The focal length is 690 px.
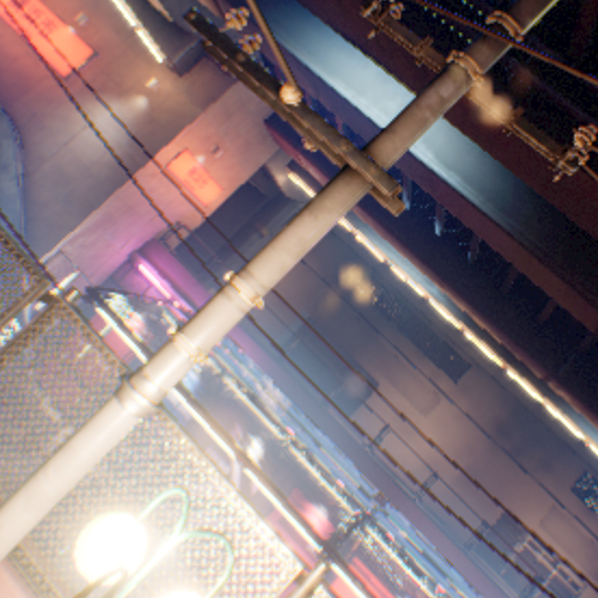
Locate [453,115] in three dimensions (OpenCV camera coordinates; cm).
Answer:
(295, -349, 1256)

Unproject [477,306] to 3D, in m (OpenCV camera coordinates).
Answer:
(7.02, 0.25, 26.51)

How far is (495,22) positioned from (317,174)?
86.5 ft

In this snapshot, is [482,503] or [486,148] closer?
[486,148]

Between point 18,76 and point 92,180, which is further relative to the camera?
point 18,76

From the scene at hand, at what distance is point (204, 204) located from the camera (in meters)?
31.7

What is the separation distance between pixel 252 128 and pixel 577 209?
2057cm

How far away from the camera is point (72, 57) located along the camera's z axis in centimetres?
2843

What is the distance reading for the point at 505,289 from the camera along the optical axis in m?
25.9

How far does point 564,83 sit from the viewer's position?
10.5m

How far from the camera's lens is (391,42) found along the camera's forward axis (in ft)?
39.7

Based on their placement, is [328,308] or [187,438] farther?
[328,308]

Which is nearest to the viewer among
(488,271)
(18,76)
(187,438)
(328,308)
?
(187,438)

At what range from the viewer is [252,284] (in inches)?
159

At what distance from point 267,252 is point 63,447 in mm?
1467

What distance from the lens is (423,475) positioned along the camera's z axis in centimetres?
4628

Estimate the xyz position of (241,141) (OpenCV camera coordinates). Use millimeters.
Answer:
(-2363, -6903, 30182)

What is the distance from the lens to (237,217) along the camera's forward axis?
40.3m

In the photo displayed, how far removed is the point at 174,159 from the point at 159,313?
36.0ft

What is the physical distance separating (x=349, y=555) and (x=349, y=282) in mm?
26829

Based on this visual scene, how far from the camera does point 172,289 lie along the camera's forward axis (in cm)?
2999

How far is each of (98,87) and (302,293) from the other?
82.9 feet

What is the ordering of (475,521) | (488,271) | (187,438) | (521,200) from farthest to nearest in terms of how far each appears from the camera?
(475,521), (488,271), (521,200), (187,438)
